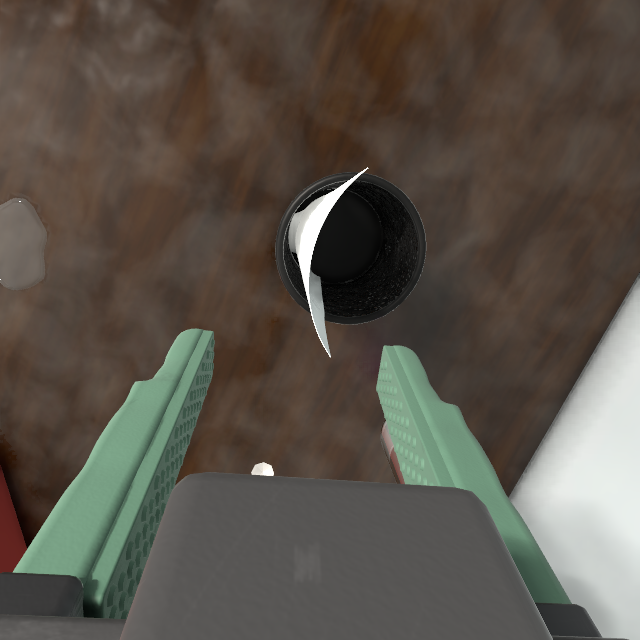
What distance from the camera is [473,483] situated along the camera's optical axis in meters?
0.102

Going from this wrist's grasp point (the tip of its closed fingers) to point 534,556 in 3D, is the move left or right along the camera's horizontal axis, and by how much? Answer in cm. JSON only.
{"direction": "right", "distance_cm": 4.4}

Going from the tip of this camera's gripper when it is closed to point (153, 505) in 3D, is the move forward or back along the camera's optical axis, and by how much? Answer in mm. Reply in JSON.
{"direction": "back", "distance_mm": 75}

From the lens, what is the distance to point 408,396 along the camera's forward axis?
13.5 centimetres

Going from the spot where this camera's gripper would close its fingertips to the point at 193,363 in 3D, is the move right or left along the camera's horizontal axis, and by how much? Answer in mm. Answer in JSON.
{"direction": "left", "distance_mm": 28}

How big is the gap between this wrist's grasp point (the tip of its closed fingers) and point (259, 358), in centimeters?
22.8

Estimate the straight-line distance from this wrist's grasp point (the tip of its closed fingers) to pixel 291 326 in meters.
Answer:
0.220

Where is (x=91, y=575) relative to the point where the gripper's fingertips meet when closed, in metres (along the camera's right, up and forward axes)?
(-0.026, -0.024, -0.095)

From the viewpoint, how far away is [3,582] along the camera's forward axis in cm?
6.7

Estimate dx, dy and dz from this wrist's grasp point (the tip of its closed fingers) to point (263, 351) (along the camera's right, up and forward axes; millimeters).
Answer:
(-37, -11, 223)

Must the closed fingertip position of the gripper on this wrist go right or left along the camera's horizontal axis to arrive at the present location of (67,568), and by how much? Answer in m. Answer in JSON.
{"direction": "left", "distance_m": 0.029}

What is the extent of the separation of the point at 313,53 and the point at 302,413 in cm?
26.8

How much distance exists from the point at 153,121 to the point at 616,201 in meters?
0.348

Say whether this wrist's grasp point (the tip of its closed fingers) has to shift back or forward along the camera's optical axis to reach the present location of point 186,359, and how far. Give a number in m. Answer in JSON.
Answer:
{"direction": "back", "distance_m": 0.028}

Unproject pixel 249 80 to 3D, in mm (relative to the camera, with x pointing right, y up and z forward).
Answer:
(-49, 165, 342)

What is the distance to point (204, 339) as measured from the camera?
0.508 feet

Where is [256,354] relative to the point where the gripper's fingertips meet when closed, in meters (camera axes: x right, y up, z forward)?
(-0.043, -0.014, 0.223)

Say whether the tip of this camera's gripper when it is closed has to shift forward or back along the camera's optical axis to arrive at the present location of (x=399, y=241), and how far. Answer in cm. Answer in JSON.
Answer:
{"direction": "forward", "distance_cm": 15.5}

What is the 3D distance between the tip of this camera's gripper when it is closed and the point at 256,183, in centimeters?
22.5
